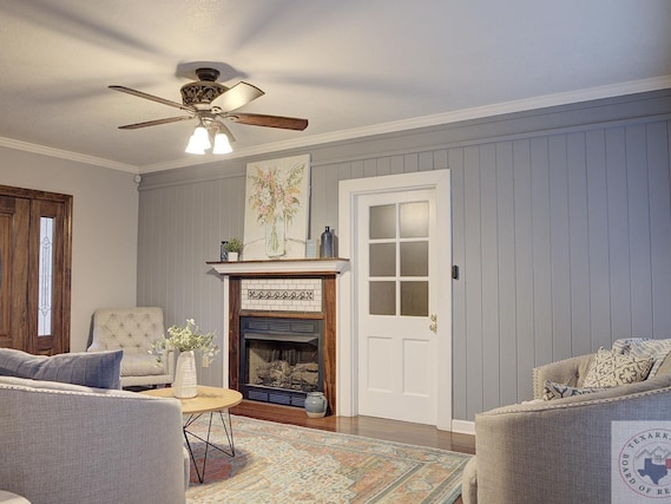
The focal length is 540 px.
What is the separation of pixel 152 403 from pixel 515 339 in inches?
110

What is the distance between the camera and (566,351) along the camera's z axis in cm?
390

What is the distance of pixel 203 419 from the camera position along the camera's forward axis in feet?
14.9

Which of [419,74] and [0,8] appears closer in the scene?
[0,8]

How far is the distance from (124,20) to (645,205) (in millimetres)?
3438

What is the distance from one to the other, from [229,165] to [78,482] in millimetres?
4060

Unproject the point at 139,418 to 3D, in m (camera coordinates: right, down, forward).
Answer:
(-0.80, 0.68, 2.20)

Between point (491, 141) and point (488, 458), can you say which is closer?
point (488, 458)

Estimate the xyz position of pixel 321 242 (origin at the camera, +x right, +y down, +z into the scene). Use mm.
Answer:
(-130, -86, 4940)

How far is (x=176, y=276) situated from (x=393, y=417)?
2857 millimetres

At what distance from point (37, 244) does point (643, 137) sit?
537cm

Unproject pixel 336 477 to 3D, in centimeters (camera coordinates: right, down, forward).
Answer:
(1, 136, 326)

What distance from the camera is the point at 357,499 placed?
2.94 meters

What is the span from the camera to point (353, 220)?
4886 mm

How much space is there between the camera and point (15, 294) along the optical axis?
513cm

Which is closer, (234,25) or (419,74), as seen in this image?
(234,25)

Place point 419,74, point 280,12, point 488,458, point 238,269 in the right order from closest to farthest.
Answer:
point 488,458, point 280,12, point 419,74, point 238,269

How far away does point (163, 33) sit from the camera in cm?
293

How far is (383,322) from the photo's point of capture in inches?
187

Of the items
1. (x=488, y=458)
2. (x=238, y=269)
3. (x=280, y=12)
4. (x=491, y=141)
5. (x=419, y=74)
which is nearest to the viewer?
(x=488, y=458)

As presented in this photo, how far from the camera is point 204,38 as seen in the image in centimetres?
299

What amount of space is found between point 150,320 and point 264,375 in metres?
1.44

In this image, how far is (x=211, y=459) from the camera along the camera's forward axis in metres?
3.55
